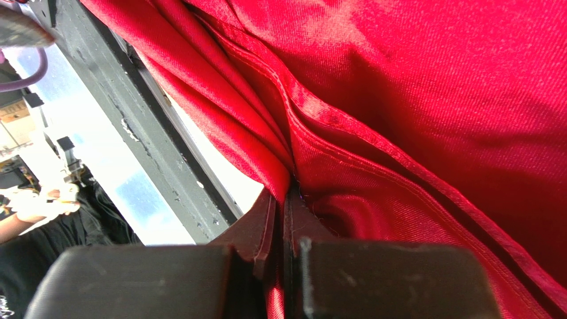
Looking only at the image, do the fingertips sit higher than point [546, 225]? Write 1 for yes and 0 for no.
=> 1
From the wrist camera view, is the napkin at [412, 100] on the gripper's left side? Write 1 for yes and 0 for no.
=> 0
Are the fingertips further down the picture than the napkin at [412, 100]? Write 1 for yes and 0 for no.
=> 1
